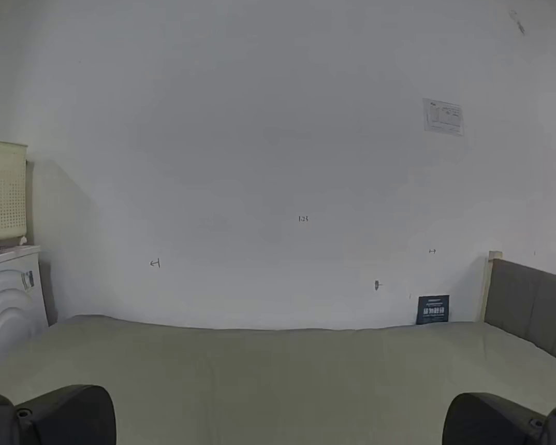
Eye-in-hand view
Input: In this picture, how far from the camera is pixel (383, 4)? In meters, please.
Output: 1.18 metres.
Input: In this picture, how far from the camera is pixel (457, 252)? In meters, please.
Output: 1.23 metres.
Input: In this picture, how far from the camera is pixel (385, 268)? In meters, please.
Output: 1.23 metres.
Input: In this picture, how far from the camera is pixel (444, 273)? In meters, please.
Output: 1.23 metres.
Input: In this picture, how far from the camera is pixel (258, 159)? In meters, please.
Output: 1.20 metres.
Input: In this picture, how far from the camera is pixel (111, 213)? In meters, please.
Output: 1.20 metres.
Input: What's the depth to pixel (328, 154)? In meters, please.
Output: 1.21 metres.
